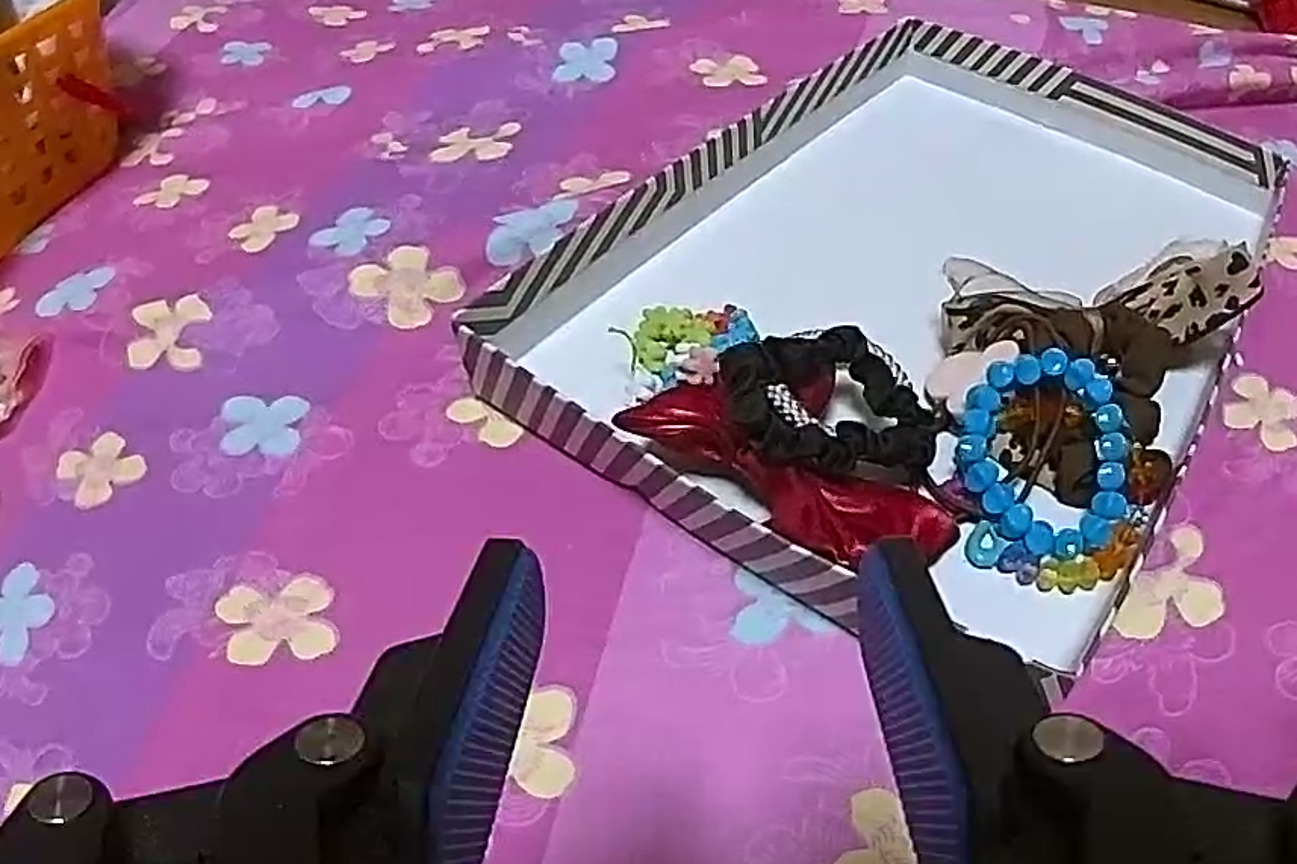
Q: Suppose the image is mirrored across its vertical midline. Is the black scrunchie then right or left of centre?
A: left
Q: Would a person facing the camera need to reach to their left to get the black scrunchie?
A: yes
